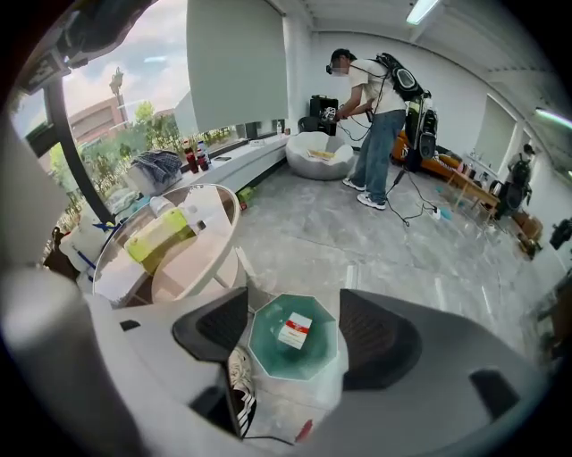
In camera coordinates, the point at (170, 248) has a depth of 28.6 cm.
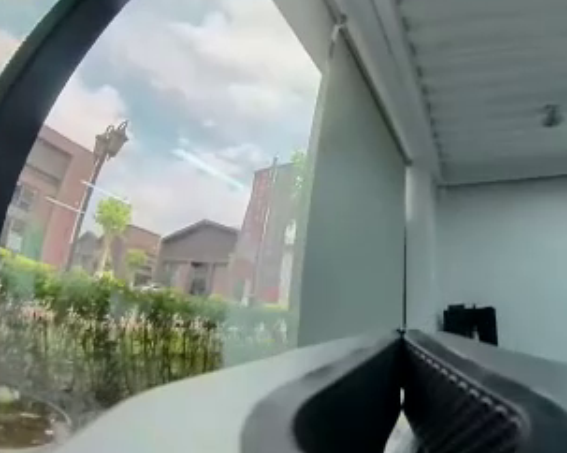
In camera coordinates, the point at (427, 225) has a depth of 250.6 cm.
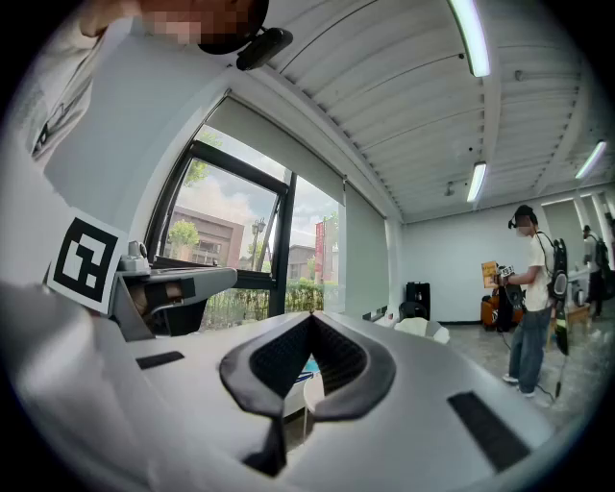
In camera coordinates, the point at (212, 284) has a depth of 14.5 cm.
